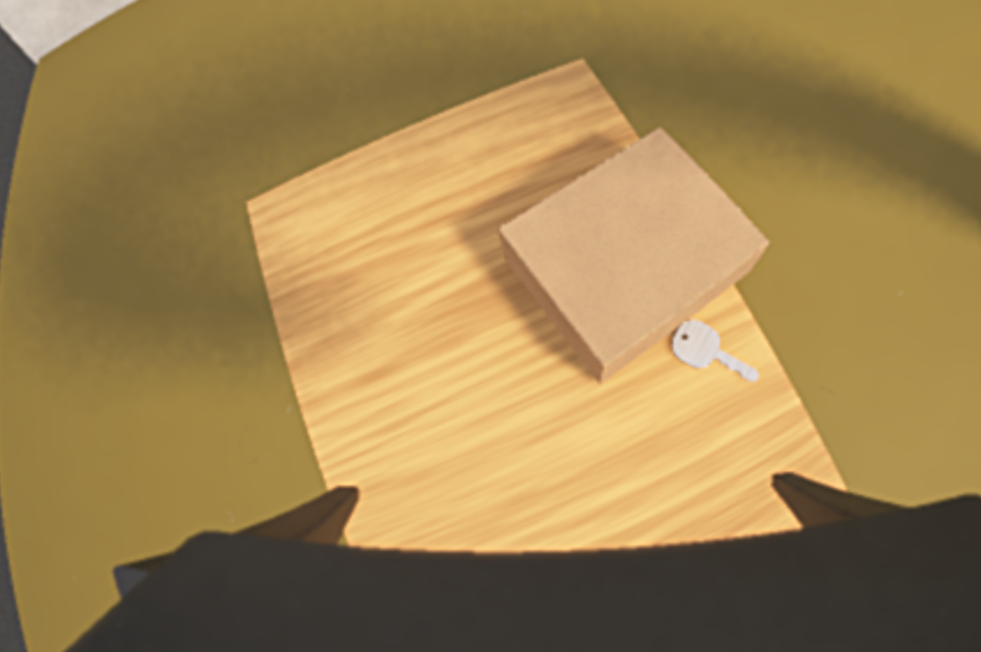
How should the TCP move vertically in its camera image, up or down, to point straight at the box seen at (x=630, y=250)?
A) up
B) down
-> A) up
How far must the end effector travel sideways and vertically to aim directly at the surface at (x=146, y=193)?
A) left: 31.9cm, up: 10.4cm
B) right: 31.9cm, down: 10.4cm
C) left: 31.9cm, down: 10.4cm
D) right: 31.9cm, up: 10.4cm
-> A) left: 31.9cm, up: 10.4cm
Does the TCP fall short of the surface at (x=146, y=193) after 60cm along its heading?
A) Yes
B) No
-> B) No
Forward gap along the tool axis between gripper tips and the key seen at (x=706, y=350)?
A) 29.5cm
B) 19.3cm
-> B) 19.3cm
How far is the key seen at (x=706, y=350) laterally from where the fingertips are?
A) right: 9.4cm
B) left: 9.4cm
-> A) right: 9.4cm
State whether the box seen at (x=630, y=250) appears left or right of the gripper.
A) right
B) left
-> A) right
